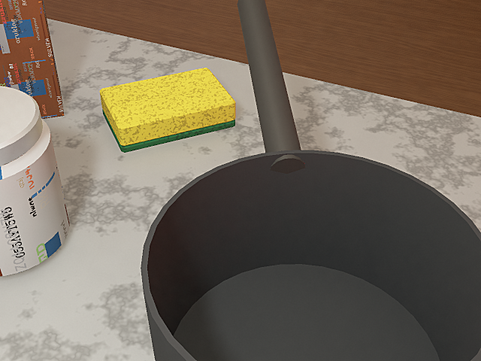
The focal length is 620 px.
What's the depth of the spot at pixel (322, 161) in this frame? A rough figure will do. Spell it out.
thirty-six centimetres
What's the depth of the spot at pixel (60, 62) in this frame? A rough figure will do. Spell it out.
sixty-four centimetres
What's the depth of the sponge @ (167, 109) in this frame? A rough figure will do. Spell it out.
fifty-two centimetres
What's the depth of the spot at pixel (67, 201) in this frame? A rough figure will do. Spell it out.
forty-seven centimetres
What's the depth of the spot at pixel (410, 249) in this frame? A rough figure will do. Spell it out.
thirty-seven centimetres
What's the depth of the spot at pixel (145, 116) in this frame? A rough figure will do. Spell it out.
fifty-one centimetres
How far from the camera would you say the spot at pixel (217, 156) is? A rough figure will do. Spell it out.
fifty-two centimetres
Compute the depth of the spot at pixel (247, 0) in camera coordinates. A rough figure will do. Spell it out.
forty-six centimetres
